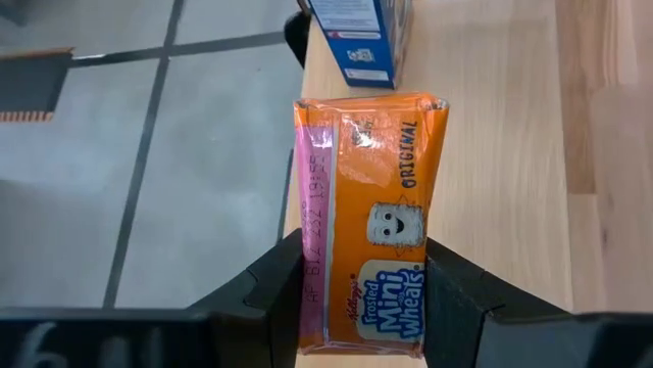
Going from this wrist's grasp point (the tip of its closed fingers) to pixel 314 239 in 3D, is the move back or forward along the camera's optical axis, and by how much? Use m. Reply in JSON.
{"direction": "back", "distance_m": 0.024}

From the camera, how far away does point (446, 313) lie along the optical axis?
72mm

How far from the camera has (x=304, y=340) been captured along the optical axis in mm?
88

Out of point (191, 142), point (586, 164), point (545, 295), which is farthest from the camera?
point (191, 142)

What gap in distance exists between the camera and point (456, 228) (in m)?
0.225

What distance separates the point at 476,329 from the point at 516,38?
0.837 feet

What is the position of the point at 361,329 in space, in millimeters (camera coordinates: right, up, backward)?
(9, -37, -86)

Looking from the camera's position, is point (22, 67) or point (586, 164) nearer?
point (586, 164)

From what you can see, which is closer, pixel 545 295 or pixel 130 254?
pixel 545 295

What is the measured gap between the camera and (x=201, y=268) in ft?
4.729

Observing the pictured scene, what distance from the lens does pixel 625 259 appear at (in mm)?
310

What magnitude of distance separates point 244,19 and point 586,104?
5.633 ft

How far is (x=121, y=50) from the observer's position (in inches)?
77.11

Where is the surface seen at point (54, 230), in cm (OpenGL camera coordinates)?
(-149.4, -23.9, -178.2)

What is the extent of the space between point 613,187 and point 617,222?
3.5 cm

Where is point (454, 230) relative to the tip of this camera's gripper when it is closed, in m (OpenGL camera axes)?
(0.076, -0.011, -0.115)

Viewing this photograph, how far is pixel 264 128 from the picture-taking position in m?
1.507

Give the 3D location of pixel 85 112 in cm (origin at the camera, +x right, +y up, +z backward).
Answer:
(-143.6, 43.4, -192.8)

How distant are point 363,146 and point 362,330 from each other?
48 mm

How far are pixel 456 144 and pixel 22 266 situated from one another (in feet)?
7.851

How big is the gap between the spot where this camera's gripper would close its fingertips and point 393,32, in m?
0.162

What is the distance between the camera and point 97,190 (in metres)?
1.754

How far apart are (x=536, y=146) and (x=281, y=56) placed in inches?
59.81

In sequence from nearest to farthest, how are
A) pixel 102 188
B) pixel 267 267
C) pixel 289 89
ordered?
pixel 267 267
pixel 289 89
pixel 102 188

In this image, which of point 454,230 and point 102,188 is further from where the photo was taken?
point 102,188

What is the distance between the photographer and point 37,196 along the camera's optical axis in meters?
1.888

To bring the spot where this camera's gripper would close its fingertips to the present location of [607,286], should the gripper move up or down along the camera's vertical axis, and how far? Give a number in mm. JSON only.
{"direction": "down", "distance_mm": 76}
